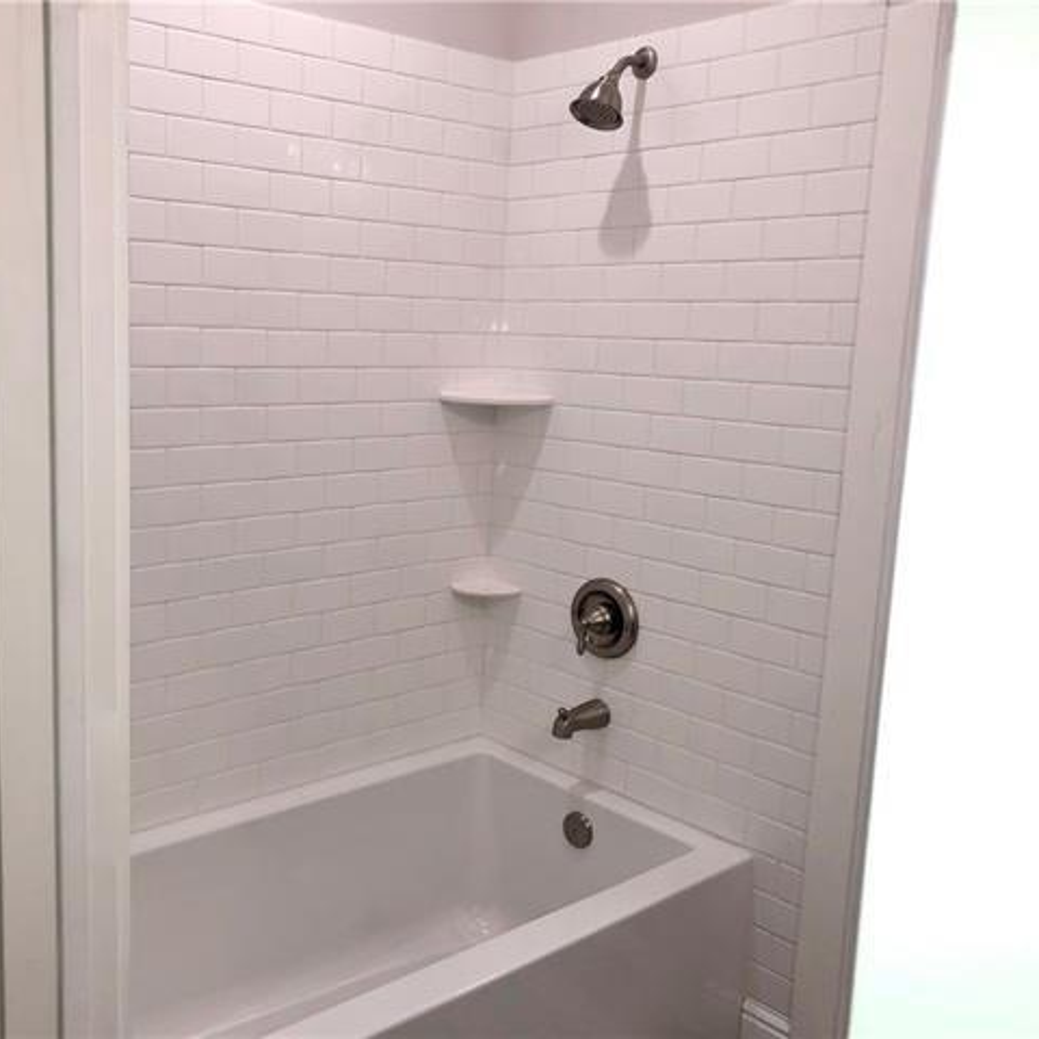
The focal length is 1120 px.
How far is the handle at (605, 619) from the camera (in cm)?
249.8
